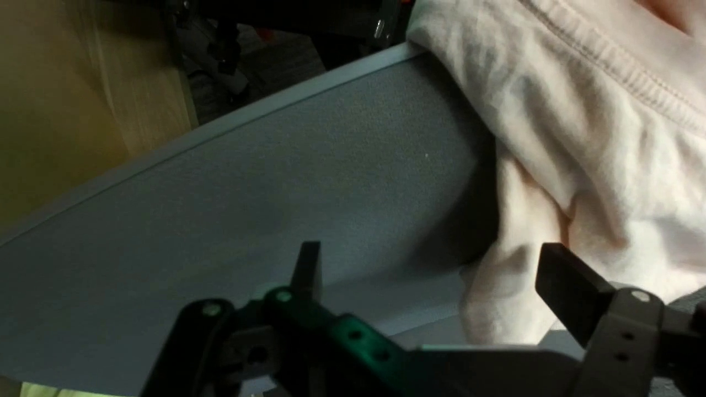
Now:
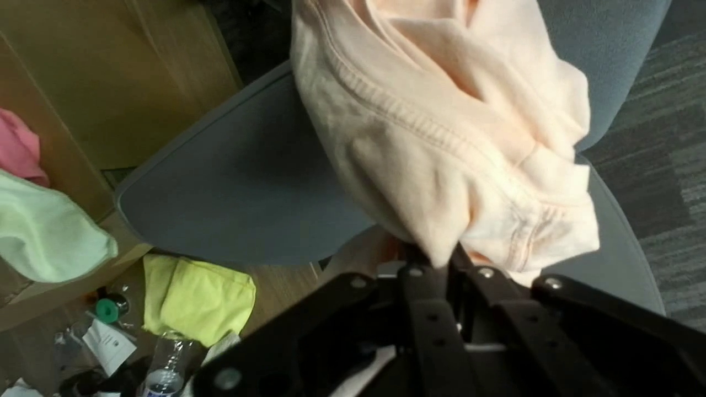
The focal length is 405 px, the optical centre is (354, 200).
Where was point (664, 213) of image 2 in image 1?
hidden
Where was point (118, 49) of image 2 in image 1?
[61, 96]
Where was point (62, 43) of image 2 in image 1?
out of view
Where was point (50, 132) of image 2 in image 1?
out of view
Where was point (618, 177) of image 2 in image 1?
hidden
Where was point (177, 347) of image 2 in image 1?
out of view
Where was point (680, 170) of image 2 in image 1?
hidden
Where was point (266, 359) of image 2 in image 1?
on the gripper
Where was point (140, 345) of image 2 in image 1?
out of view
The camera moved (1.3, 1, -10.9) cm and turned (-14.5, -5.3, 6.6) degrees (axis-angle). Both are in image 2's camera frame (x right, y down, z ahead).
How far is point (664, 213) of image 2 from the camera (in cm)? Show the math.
Same point in image 1: hidden, so can't triangulate
Depth ≈ 119.3 cm
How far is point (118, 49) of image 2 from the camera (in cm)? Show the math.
Same point in image 1: (61, 96)
Lens distortion: small
Corrected for the turn = (61, 96) rotated by (14.5, 5.3, -6.6) degrees = (76, 23)
Disparity in x = 76 - 118 = -42 px
Pixels from centre = 76 - 354 = -278 px
Depth = (focal length · move right - pixels from centre · move ahead) / disparity = (405 · 1.3 - (-278) · (-10.9)) / (-42) = (526.5 - 3030.2) / (-42) = -2503.7 / (-42) = 59.6 cm
